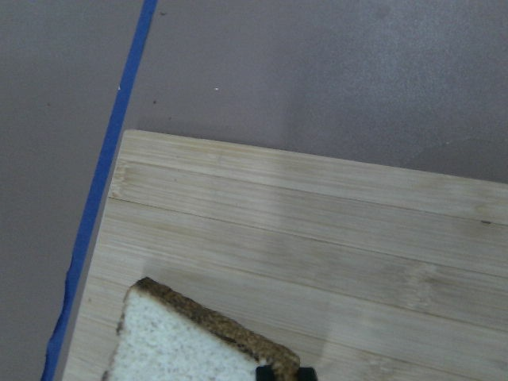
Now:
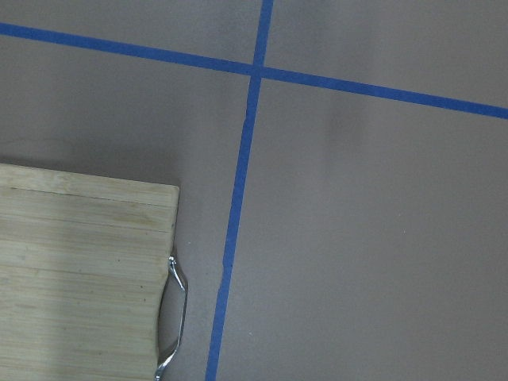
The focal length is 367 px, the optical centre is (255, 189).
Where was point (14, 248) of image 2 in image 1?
[482, 341]
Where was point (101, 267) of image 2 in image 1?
out of view
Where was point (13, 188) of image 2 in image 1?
[480, 221]
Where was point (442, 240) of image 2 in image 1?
out of view
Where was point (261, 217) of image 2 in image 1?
out of view
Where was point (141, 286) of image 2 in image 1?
out of view
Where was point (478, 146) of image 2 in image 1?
out of view
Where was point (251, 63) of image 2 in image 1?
out of view
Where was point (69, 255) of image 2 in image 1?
out of view
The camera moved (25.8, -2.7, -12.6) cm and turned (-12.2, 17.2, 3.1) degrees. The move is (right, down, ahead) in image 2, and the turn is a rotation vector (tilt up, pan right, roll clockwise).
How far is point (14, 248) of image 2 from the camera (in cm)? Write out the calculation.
In image 1: (482, 341)
Lens distortion: small
Without the rotation = (482, 341) rotated by (12.2, -17.2, -3.1) degrees = (347, 235)
Disparity in x = 347 - 14 = 333 px
Pixels from centre = 347 - 255 = 92 px
Depth = (focal length * move right - pixels from centre * move ahead) / disparity = (367 * 25.8 - 92 * (-12.6)) / 333 = (9468.6 - (-1159.2)) / 333 = 10627.8 / 333 = 31.9 cm
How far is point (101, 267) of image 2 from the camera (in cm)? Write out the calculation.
In image 1: out of view, so can't triangulate
Depth ~ 32.4 cm
